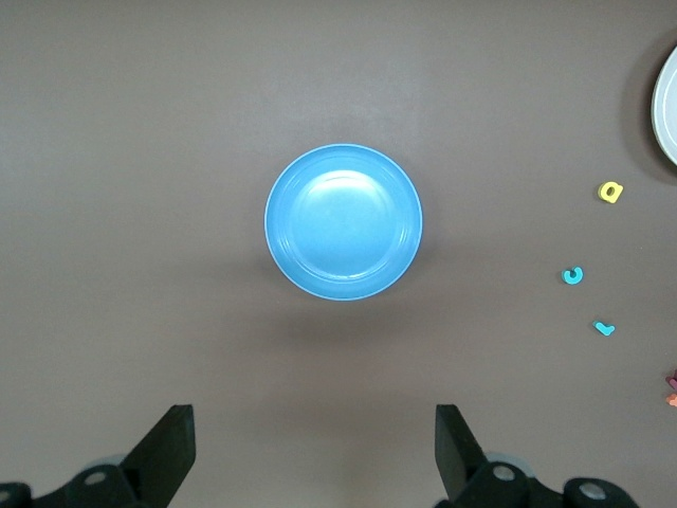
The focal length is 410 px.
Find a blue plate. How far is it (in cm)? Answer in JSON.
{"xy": [345, 222], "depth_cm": 53.6}
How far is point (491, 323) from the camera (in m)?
0.566
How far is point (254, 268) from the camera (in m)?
0.553
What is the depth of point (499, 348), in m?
0.573
